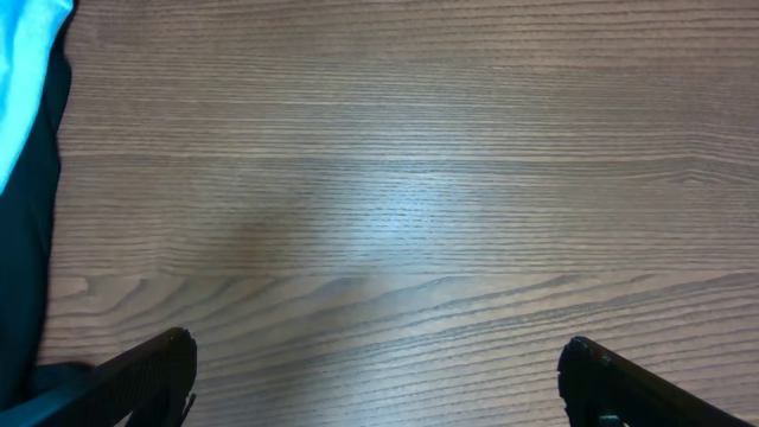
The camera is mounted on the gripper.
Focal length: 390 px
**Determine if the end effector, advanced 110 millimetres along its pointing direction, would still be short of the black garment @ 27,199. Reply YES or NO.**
YES.

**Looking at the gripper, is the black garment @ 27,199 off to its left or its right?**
Left, as far as I can tell.

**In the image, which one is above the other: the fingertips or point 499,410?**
In the image, the fingertips are above point 499,410.

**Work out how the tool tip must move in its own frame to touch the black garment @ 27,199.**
Shift 240 millimetres left, 33 millimetres down and 166 millimetres forward.

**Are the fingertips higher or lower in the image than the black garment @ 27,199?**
The fingertips are lower in the image.

